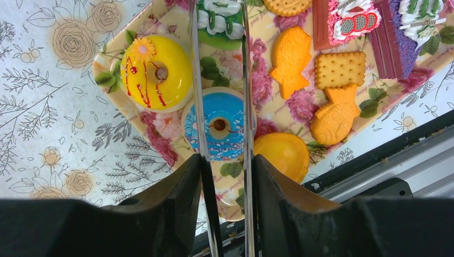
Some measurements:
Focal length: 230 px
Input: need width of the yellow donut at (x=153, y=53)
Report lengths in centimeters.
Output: Approx. 6 centimeters.
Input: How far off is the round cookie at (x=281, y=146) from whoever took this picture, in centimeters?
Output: Approx. 21 centimeters.
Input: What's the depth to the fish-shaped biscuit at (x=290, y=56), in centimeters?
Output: Approx. 20 centimeters.
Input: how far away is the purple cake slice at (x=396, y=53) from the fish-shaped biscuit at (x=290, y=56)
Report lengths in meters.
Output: Approx. 0.09 meters.
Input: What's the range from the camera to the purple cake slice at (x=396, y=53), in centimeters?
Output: Approx. 20 centimeters.
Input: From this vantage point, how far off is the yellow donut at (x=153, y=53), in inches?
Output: Approx. 7 inches.
